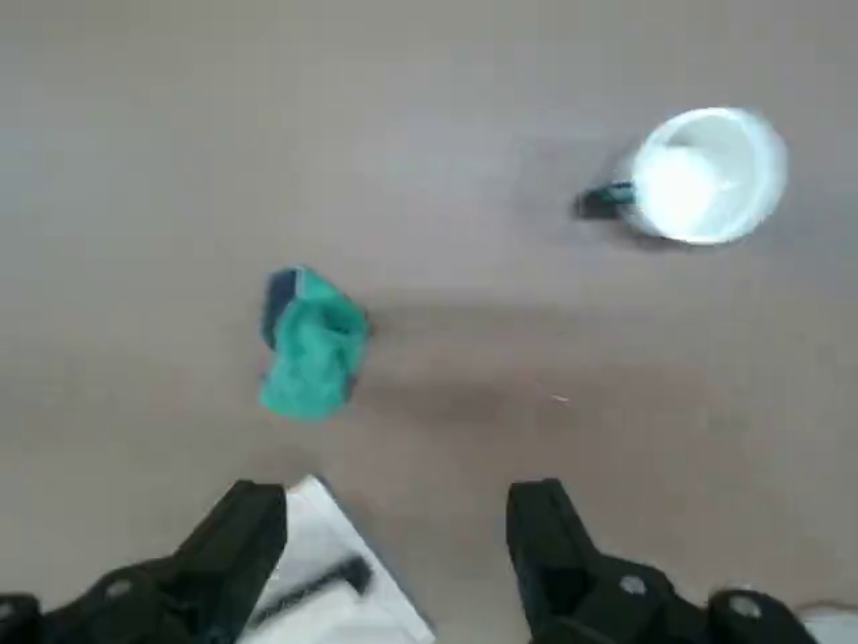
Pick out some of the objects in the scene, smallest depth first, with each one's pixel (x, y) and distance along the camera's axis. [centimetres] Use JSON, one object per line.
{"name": "white mug", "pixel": [712, 175], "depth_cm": 43.5}
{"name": "green cloth", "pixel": [321, 336], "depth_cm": 45.7}

